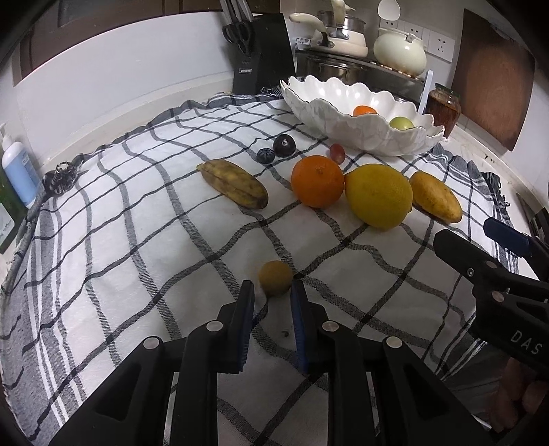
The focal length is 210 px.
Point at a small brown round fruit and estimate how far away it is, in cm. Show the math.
Pixel: (275, 277)
Edge pixels: (260, 287), (291, 268)
Span in pixels = √((291 − 260)² + (287 − 268)²) = 36 px
Actual span ≈ 2.3 cm
Depth = focal length × actual span ÷ span in pixels = 210 × 2.3 ÷ 36 = 13.4 cm
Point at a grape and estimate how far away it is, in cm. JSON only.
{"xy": [336, 152], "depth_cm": 23.8}
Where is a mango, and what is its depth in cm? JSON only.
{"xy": [435, 201], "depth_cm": 17.5}
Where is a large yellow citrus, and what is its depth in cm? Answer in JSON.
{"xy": [378, 196], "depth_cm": 15.0}
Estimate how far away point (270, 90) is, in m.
0.415
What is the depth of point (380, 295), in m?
0.136
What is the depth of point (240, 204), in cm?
18.3
